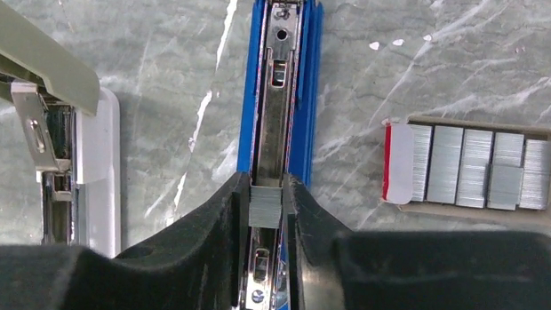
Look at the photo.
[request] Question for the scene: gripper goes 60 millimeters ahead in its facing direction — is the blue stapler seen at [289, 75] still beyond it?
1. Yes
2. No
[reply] 2.
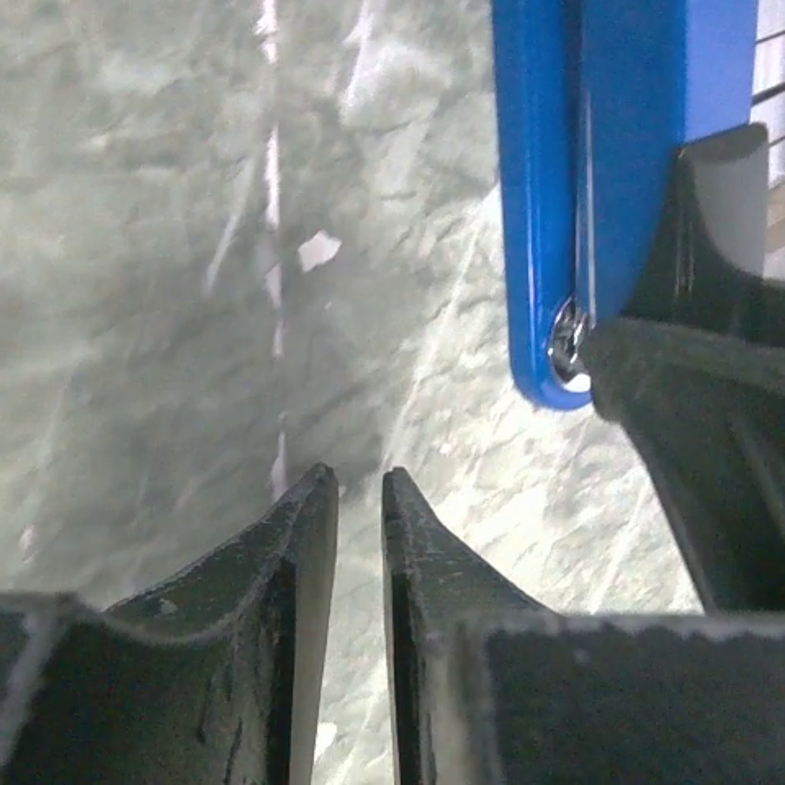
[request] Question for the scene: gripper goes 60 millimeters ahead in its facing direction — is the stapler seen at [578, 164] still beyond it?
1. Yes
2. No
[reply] 2.
